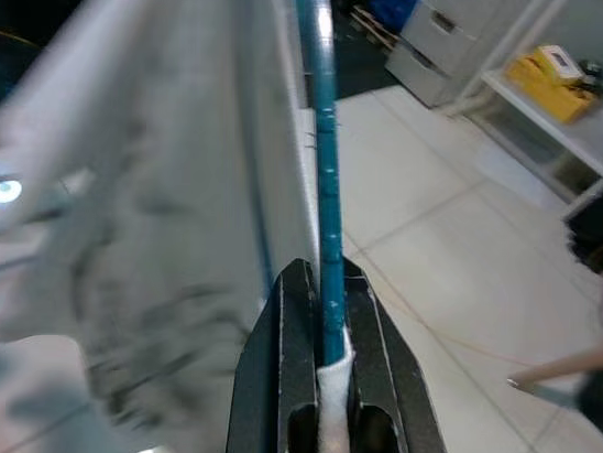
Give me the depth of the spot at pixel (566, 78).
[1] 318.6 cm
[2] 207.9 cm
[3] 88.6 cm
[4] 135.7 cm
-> 4
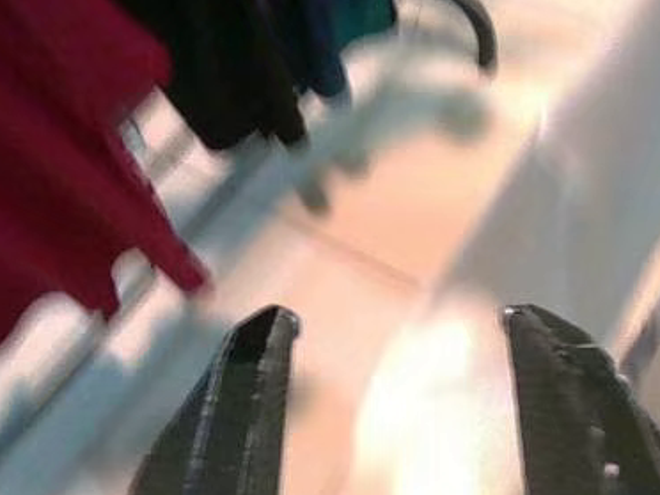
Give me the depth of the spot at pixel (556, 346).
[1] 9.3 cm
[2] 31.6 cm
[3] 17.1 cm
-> 1
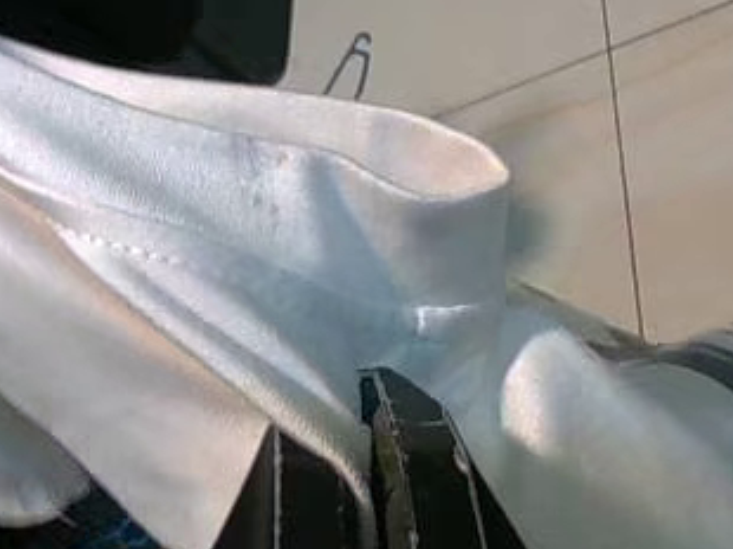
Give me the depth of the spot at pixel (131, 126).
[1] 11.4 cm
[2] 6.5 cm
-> 1
